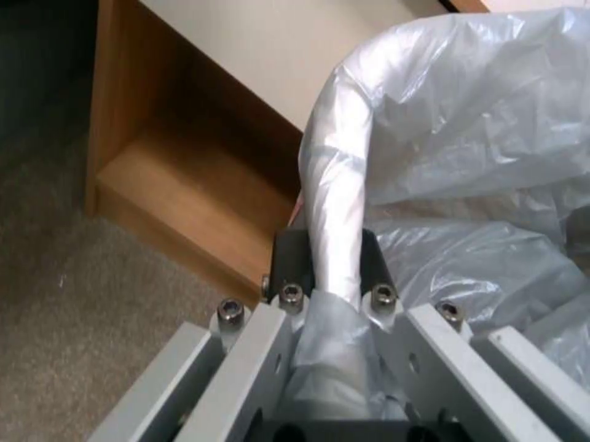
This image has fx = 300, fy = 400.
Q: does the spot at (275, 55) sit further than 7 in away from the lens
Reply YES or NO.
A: YES
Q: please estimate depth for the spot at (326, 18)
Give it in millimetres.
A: 255
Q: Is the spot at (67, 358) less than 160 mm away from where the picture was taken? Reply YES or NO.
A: NO
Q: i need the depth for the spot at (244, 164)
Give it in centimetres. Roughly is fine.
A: 62
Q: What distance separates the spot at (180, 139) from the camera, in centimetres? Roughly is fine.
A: 56
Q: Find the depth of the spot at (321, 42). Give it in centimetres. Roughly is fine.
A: 26
